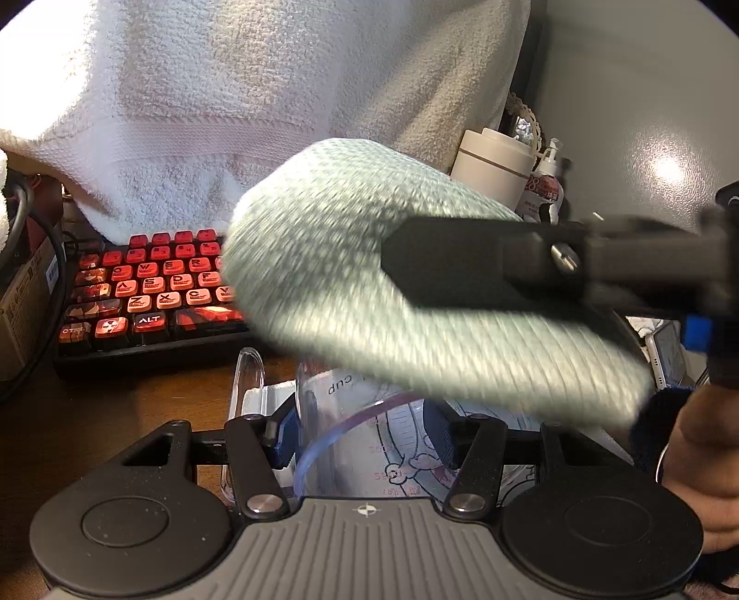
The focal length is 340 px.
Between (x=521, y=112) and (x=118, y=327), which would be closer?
(x=118, y=327)

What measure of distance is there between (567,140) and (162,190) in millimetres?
554

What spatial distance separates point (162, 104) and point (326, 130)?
0.153 meters

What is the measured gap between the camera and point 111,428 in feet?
0.398

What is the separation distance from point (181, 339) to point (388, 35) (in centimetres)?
32.0

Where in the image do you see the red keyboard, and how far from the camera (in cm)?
[148,291], 17.4 cm

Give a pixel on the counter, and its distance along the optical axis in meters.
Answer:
(116, 416), 0.128 meters

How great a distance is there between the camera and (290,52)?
20.3 centimetres

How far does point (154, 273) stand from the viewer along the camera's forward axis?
187mm

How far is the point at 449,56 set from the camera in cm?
28.9

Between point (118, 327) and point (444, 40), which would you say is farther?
point (444, 40)

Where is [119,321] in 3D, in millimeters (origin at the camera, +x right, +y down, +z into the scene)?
(-131, 3, 147)

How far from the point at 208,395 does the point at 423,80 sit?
13.82 inches

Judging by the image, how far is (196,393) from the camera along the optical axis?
156 millimetres

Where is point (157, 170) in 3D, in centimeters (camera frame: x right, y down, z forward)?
(-17.4, -12.1, 22.6)

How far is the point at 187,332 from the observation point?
0.162 metres

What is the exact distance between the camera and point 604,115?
0.352 m

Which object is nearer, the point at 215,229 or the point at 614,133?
the point at 215,229

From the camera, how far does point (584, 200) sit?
0.420 meters
